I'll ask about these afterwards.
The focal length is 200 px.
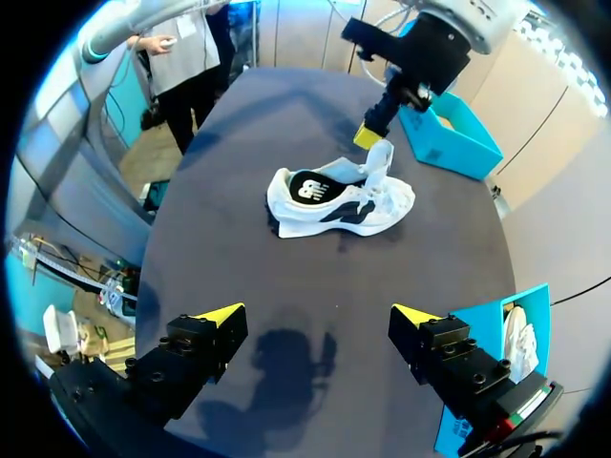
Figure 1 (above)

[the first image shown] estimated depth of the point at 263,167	422 mm
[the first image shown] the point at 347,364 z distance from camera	283 mm
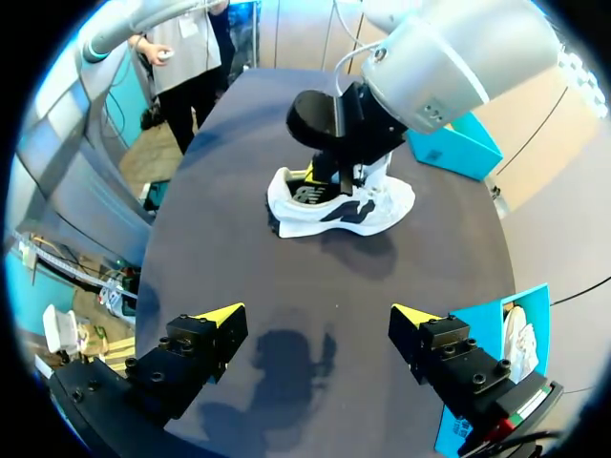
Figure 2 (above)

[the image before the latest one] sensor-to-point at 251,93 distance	564 mm
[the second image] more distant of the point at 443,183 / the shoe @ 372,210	the point at 443,183
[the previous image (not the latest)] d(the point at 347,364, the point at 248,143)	529 mm
